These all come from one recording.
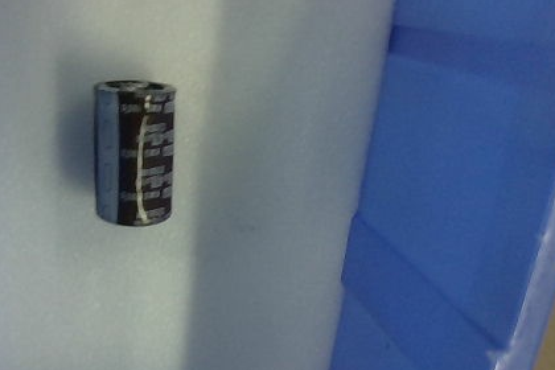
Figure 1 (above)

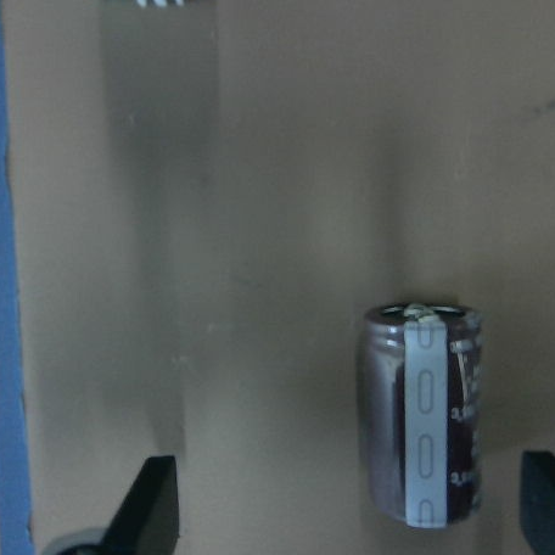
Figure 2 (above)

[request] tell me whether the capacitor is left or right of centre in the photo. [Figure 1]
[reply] Left.
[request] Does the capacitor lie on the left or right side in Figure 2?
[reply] Right.
